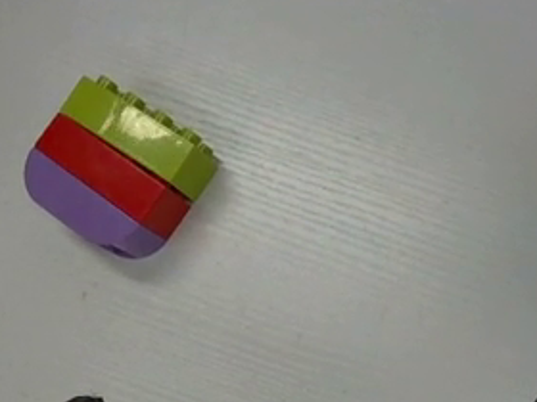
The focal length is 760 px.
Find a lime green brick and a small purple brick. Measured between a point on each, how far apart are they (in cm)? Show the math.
Lime green brick: pixel (110, 111), depth ≈ 32.1 cm
Small purple brick: pixel (54, 188), depth ≈ 32.1 cm
Difference in the image plane ≈ 4.0 cm
Depth difference = 32.1 - 32.1 = 0.0 cm
Straight-line distance = √(difference in the image plane² + depth difference²) = √(4.0² + 0.0²) = 4.0 cm
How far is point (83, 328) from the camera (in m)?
0.343
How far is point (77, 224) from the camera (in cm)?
31.7
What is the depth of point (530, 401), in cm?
30.4
